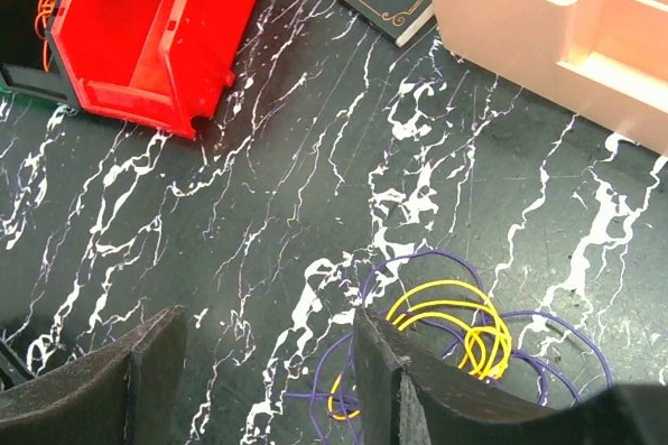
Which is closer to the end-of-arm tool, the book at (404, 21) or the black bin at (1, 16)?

The book

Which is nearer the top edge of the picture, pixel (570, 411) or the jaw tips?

The jaw tips

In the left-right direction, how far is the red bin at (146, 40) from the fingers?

11.6 centimeters to the left

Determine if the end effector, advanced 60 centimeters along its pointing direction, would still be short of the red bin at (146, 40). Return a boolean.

False

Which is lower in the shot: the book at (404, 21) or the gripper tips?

The gripper tips

